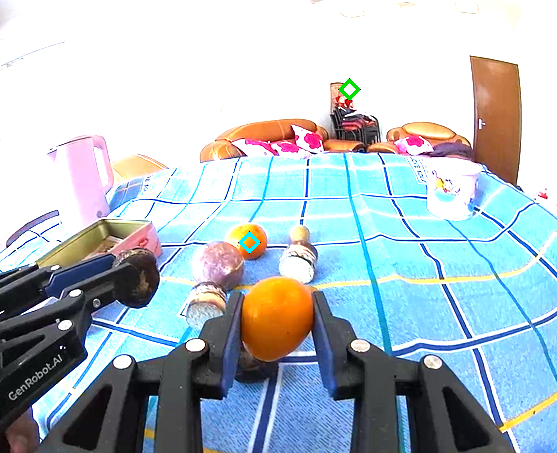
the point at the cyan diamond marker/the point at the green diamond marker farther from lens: The point at the green diamond marker.
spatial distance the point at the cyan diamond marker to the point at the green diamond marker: 4.6 meters.
